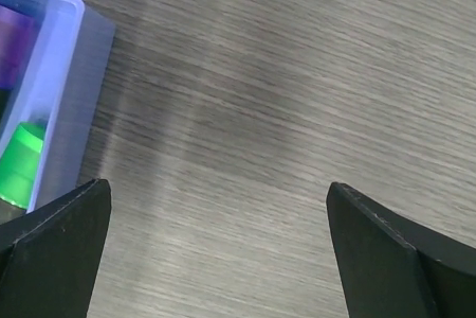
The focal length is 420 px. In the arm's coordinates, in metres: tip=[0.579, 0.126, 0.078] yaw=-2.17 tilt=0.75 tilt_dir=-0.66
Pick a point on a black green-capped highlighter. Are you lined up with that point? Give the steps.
Black green-capped highlighter: at (3, 200)
Spot straight below the gripper: (212, 165)
Offset right in the picture ≈ -0.092 m
Offset up in the picture ≈ -0.012 m
Picture right, in the arm's axes = (cos(yaw), sin(yaw)) = (cos(-2.17), sin(-2.17)) = (-0.564, -0.826)
Picture up, in the arm's axes = (-sin(yaw), cos(yaw)) = (0.826, -0.564)
Move = offset right × picture right + offset up × picture up = -0.092 × (-0.564, -0.826) + (-0.012) × (0.826, -0.564) = (0.042, 0.083) m
New position = tip + move = (0.579, 0.126) + (0.042, 0.083) = (0.621, 0.209) m
Distance to move = √(0.042² + 0.083²) = 0.093 m
Lined up (within 0.02 m)? 0.093 ≥ 0.02, so no
